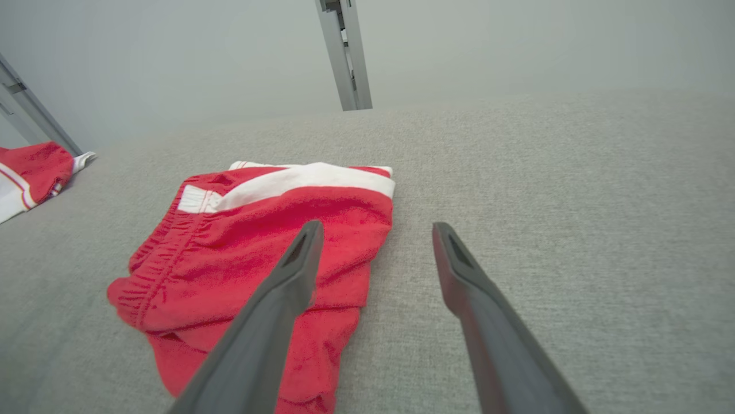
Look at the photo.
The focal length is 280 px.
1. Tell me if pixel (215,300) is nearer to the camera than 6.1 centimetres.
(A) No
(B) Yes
A
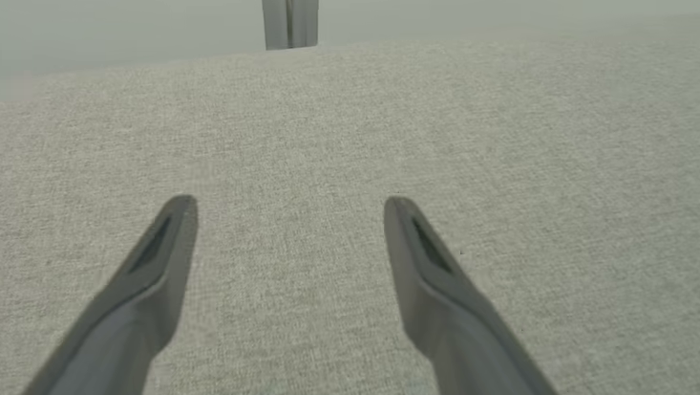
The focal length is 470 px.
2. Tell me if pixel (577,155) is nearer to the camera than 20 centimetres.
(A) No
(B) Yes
A
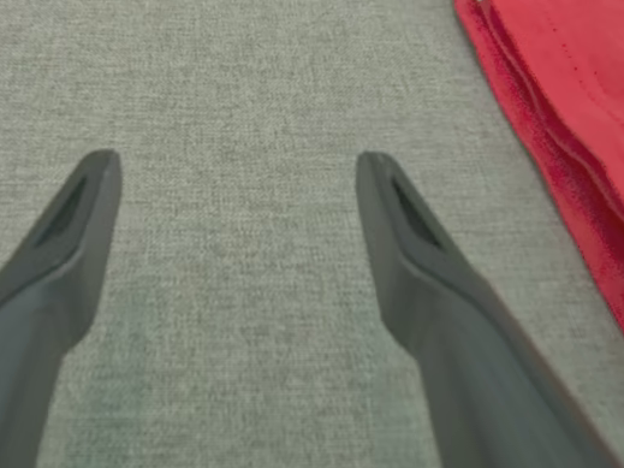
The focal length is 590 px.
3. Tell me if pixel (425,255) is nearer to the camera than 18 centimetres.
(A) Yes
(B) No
A
